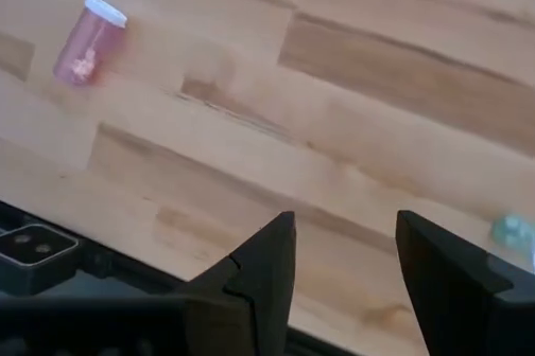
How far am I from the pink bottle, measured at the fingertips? ~261 millimetres
